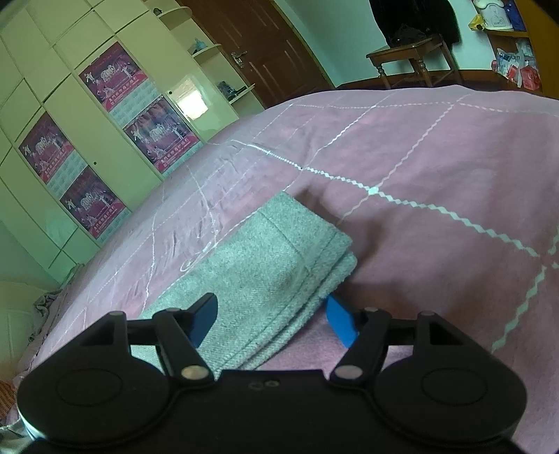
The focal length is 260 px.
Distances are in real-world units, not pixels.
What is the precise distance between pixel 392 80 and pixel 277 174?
2021 mm

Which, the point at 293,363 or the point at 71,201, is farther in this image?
the point at 71,201

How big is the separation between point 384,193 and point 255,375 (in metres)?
0.177

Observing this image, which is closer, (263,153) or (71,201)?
(263,153)

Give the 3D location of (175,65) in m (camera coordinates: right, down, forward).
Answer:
(-0.740, -1.294, 1.520)

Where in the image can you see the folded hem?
(279, 265)

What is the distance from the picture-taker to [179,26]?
1666 mm

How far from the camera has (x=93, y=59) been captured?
1.215 m

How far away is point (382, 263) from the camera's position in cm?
14.9

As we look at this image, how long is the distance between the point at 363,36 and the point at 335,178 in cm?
240.4

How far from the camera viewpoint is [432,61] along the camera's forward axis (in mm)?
1328

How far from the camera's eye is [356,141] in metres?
0.285

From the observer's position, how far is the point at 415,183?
7.04 inches

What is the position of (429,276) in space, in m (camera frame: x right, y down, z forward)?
(0.082, 0.019, 0.122)

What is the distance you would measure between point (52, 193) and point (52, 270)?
26.62 inches

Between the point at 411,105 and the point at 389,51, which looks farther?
the point at 389,51

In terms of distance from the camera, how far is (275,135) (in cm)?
48.4

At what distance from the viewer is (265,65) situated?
223.0 cm
